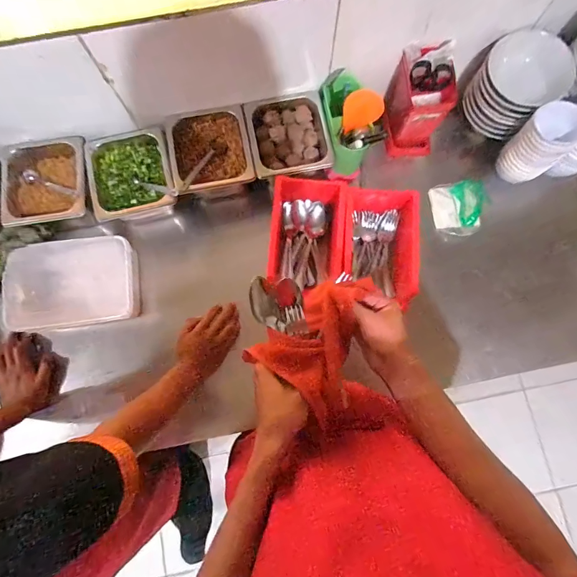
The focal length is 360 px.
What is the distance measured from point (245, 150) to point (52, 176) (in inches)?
15.69

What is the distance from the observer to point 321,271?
748mm

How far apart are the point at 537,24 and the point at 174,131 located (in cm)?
72.9

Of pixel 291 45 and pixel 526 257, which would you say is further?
pixel 526 257

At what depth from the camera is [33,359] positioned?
710 mm

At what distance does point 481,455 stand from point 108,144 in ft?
2.734

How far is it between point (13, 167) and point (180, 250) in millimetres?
361

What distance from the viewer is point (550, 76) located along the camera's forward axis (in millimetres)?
715

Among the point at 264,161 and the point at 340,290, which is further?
the point at 264,161

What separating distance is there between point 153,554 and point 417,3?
1.939 meters

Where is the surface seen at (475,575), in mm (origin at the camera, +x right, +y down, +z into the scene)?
(159, 244, 304)

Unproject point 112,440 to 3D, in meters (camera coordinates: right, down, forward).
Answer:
(-0.207, 0.179, 0.420)

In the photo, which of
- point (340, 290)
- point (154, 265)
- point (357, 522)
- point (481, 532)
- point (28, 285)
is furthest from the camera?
point (154, 265)

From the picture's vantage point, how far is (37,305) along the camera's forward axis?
2.246 ft

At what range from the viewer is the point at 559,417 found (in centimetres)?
189.1

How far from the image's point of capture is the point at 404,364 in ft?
1.521

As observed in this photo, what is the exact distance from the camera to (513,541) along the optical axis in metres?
0.379

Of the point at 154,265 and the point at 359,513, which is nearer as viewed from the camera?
the point at 359,513

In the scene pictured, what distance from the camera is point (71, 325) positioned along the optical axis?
68.7 cm

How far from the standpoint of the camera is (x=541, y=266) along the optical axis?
835 millimetres

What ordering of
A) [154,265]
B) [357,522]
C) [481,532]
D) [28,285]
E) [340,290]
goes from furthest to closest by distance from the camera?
[154,265], [28,285], [340,290], [357,522], [481,532]

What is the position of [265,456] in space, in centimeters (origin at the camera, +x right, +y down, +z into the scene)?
(-2.5, 18.4, 39.2)

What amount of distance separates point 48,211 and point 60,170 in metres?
0.090
